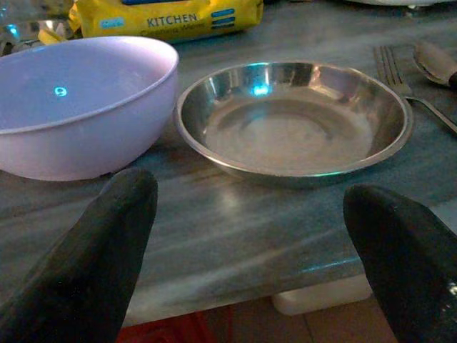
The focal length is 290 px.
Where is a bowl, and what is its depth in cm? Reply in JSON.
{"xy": [300, 123], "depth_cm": 22.1}
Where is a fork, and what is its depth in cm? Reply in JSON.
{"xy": [389, 75], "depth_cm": 27.1}
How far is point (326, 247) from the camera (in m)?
0.142
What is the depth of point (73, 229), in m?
0.065
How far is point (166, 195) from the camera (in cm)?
17.4
